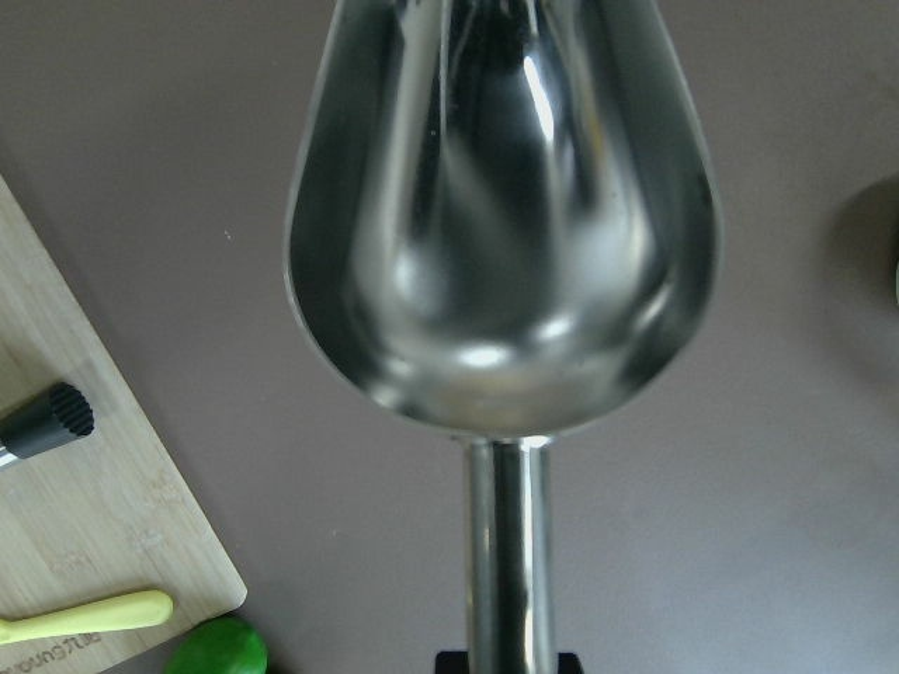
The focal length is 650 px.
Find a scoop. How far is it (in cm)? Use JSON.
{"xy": [503, 228], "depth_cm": 14.0}
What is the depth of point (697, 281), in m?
0.166
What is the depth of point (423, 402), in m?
0.139
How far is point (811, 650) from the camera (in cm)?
45.9
